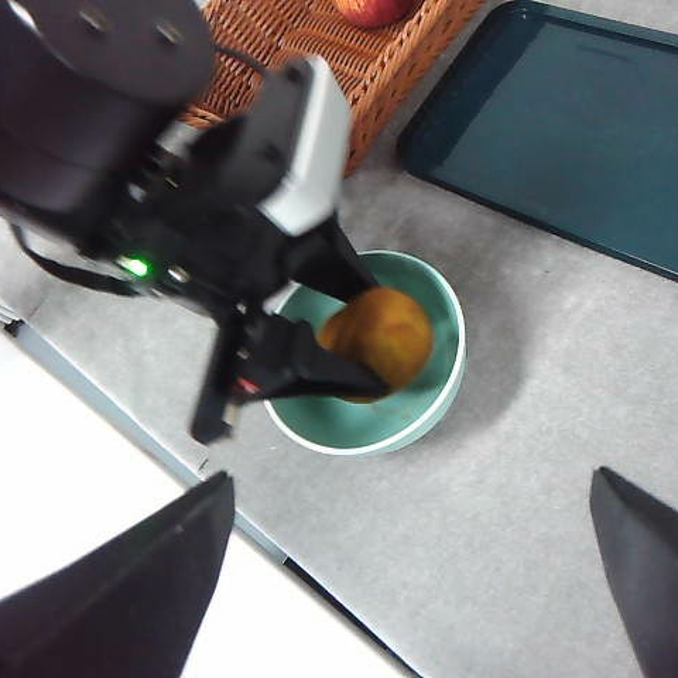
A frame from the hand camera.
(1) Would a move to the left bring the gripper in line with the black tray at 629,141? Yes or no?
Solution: no
